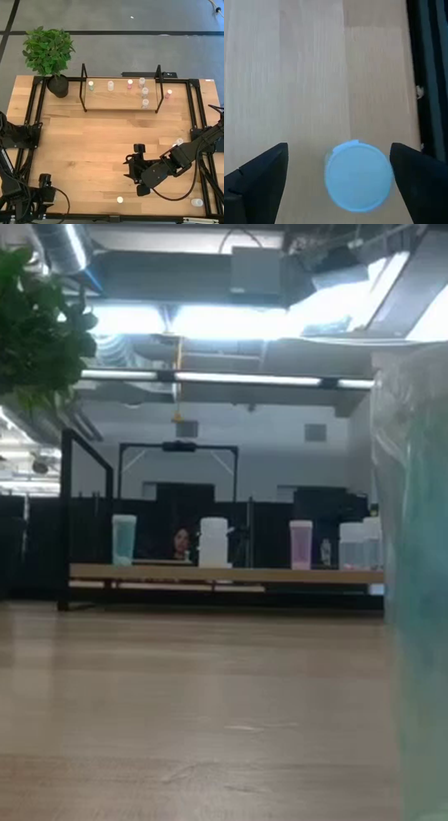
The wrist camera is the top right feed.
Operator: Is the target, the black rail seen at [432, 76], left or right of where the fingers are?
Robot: Right.
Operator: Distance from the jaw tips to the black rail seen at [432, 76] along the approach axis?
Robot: 5.3 cm.
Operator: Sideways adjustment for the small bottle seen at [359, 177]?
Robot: 0.5 cm to the right.
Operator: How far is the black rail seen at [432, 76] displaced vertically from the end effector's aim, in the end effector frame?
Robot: 3.2 cm up.
